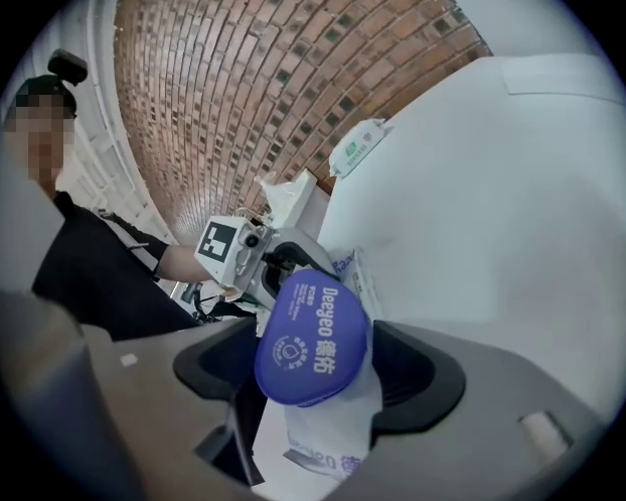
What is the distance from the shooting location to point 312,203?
666 millimetres

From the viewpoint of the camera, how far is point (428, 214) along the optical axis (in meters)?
0.143

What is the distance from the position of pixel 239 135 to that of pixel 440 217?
33.60 inches

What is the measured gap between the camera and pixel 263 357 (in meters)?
0.079

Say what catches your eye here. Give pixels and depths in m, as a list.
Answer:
- lid (312, 340): 0.087 m

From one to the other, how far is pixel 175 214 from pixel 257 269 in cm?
241.8

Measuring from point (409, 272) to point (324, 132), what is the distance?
1.995 feet

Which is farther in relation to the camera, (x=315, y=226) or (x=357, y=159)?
(x=315, y=226)

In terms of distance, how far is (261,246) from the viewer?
208 mm

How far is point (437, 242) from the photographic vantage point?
0.123 meters

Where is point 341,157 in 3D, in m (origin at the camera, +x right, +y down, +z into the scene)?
(0.075, -0.243, 0.356)

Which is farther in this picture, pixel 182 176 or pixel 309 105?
pixel 182 176

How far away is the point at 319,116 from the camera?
0.450 m

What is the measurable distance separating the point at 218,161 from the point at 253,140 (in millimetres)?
327

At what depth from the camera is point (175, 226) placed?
2173 mm

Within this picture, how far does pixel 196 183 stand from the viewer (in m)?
0.996

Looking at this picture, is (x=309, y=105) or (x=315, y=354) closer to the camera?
(x=315, y=354)

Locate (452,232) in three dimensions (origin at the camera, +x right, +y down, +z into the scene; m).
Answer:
(0.132, -0.016, 0.113)
